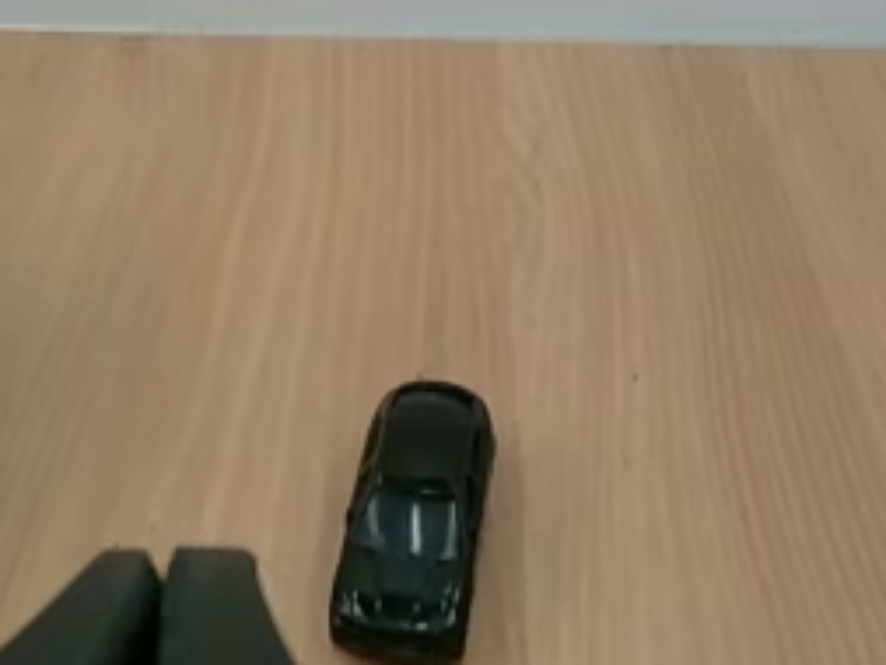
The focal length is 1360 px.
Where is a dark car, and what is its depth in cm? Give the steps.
Position in the image: (428, 453)
Opposite edges: (347, 511), (479, 530)
Size in the image = √((479 − 347)² + (530 − 511)²) = 133 px
Physical size ≈ 2.7 cm
Depth = focal length × physical size / size in the image = 1360 × 2.7 / 133 = 27.6 cm
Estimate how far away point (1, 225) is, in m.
0.395
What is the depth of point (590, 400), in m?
0.329
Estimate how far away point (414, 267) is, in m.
0.374
